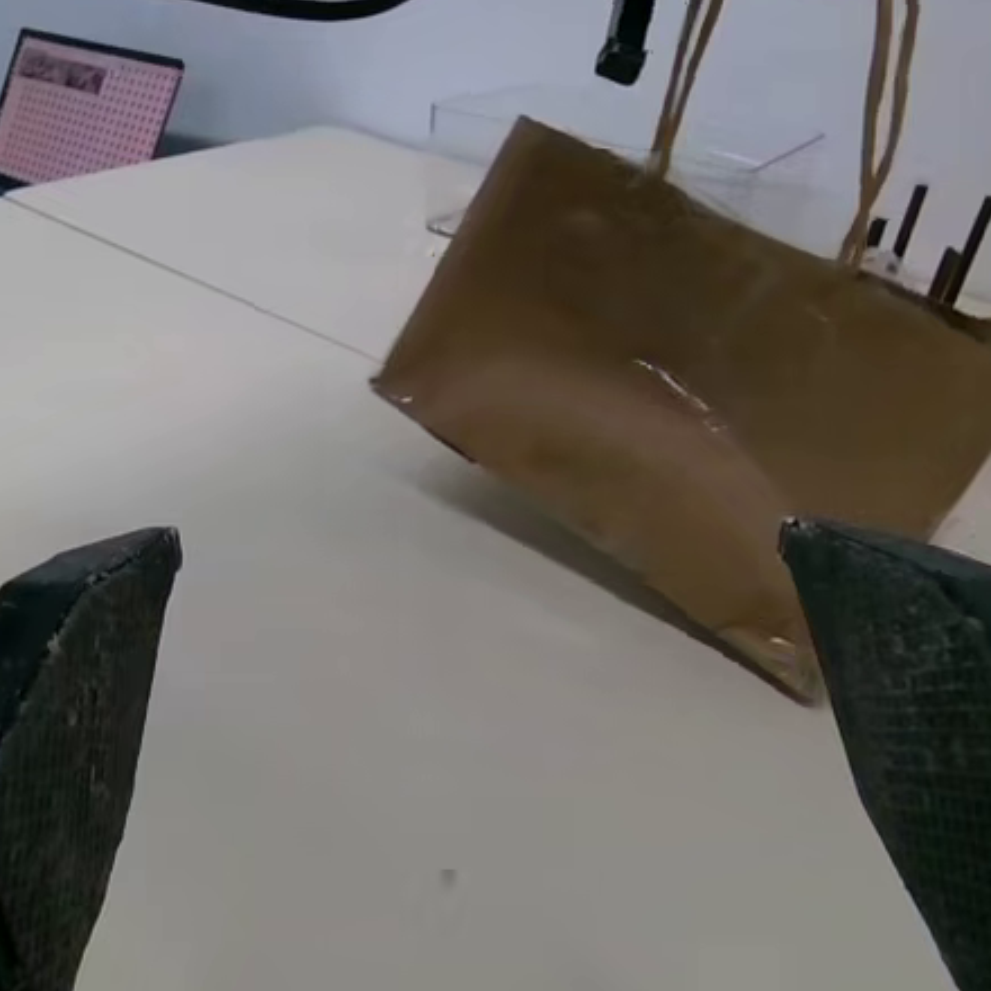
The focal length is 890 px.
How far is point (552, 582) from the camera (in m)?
0.328
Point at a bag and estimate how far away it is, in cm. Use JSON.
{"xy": [690, 417], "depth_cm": 30.2}
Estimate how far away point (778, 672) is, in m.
0.287
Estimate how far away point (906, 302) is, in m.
0.275
